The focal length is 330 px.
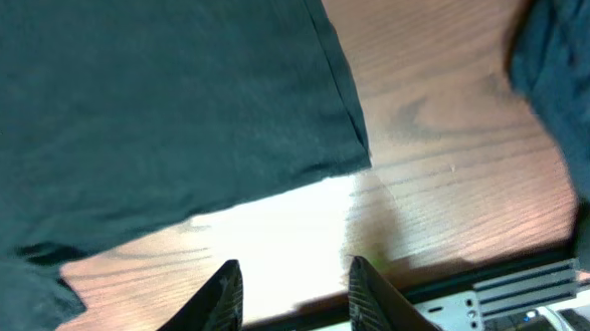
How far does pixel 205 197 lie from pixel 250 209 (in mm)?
46

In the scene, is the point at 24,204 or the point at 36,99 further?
the point at 24,204

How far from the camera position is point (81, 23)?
255mm

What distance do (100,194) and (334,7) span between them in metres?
0.278

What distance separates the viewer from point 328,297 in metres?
0.375

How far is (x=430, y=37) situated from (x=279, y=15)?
0.121 m

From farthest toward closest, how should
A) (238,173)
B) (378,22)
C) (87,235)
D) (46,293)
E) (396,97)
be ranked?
(46,293), (87,235), (238,173), (396,97), (378,22)

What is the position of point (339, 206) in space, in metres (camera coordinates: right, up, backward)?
(0.044, -0.040, -0.325)

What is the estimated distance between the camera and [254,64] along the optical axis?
26.8 centimetres

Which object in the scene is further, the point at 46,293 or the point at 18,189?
the point at 46,293

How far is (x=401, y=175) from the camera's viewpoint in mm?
310

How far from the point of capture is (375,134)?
0.294 m

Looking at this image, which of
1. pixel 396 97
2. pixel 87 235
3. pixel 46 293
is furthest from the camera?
pixel 46 293

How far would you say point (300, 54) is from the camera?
265 millimetres

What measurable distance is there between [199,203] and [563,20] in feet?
1.078

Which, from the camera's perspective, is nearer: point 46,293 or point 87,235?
point 87,235

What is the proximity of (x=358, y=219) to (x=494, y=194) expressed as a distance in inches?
5.28

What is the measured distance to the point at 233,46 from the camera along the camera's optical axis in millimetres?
262

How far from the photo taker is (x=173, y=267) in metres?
0.359

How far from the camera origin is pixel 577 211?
0.325 m

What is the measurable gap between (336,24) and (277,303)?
0.997 ft

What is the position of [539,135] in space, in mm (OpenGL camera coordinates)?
(221, 27, -293)

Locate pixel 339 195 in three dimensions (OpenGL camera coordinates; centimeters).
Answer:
(4.3, -2.9, -31.9)
